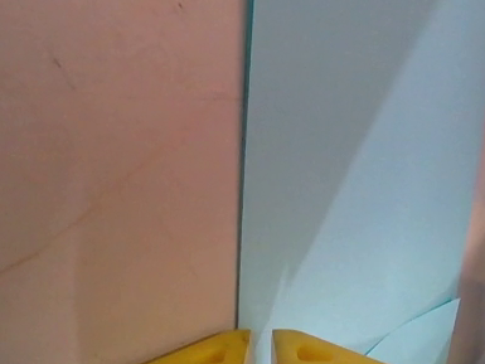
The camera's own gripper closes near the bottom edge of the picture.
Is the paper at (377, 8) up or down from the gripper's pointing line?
up
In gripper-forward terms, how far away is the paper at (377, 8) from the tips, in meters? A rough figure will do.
0.04
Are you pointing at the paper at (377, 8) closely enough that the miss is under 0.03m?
nope
